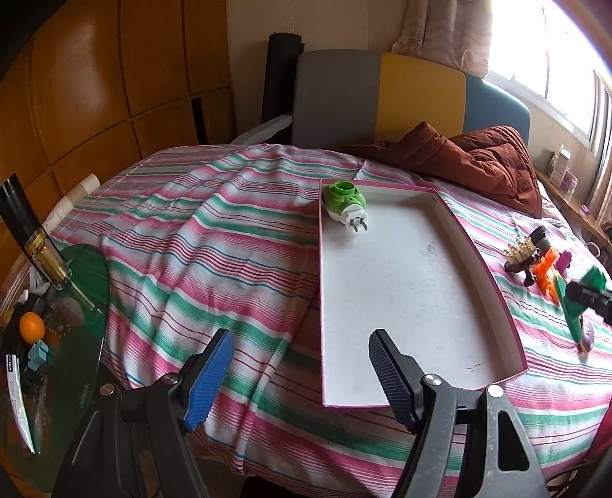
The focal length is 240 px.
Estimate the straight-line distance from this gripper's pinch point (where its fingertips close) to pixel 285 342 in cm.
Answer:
5.9

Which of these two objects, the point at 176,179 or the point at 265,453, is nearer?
the point at 265,453

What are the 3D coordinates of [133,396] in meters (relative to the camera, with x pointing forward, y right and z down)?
(0.061, -0.062, 0.047)

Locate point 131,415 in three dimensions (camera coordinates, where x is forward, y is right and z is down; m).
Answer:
(0.054, -0.060, 0.052)

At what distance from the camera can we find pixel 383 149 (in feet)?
1.380

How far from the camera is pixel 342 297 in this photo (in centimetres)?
21.6

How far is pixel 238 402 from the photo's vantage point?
14.9 centimetres

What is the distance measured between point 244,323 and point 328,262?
0.107 metres

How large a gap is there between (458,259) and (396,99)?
0.841 metres

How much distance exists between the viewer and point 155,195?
1.262ft

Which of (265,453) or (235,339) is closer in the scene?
(265,453)

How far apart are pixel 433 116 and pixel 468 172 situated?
1.893ft

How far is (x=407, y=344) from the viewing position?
17.9cm

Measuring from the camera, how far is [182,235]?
281mm

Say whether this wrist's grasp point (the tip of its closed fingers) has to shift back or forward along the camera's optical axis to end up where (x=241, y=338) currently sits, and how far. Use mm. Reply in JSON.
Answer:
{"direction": "forward", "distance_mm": 55}

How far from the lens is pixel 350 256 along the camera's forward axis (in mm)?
254

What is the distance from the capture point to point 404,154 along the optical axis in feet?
1.313

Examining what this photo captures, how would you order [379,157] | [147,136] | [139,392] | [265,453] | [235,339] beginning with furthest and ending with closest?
1. [147,136]
2. [379,157]
3. [235,339]
4. [265,453]
5. [139,392]

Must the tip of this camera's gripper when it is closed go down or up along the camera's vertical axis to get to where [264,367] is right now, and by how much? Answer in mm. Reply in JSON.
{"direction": "down", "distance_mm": 42}

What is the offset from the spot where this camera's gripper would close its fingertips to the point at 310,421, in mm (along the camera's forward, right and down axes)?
(12, 7, 75)

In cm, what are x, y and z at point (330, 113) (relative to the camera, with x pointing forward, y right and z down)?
(85.0, 12.8, -66.2)

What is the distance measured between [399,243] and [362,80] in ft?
2.897

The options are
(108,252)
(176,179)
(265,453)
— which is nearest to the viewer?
(265,453)

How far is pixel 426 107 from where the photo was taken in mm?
687

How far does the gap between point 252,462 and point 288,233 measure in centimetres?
24.8

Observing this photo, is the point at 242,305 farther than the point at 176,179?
No

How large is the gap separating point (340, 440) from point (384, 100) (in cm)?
105.3
